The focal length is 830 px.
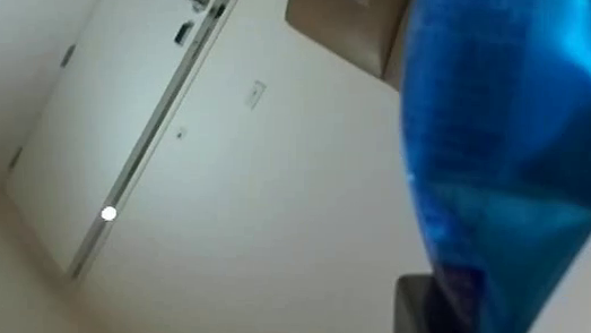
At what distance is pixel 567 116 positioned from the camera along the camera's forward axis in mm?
135

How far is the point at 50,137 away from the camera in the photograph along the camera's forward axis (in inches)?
182.78

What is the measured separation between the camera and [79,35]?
453.7 centimetres

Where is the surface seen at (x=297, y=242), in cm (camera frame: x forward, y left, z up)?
(346.3, -0.9, -32.3)

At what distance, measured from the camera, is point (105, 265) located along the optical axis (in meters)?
4.157

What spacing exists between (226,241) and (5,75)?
62.86 inches

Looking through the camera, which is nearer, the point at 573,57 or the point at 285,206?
the point at 573,57

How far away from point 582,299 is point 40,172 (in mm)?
3141

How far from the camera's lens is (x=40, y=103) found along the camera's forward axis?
15.066 feet

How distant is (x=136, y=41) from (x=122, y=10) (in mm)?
209

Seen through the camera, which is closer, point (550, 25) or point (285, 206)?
point (550, 25)

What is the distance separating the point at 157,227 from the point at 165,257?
165 mm

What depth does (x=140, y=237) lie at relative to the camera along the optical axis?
405.1cm

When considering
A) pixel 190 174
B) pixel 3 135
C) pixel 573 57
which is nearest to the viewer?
pixel 573 57

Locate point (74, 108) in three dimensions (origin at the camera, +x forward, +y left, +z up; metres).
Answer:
(4.553, 1.201, 0.309)

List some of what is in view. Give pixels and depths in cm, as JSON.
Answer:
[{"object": "tube", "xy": [545, 70], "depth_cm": 13.5}]

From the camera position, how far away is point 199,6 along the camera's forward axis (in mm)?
4073

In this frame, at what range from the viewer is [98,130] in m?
4.396
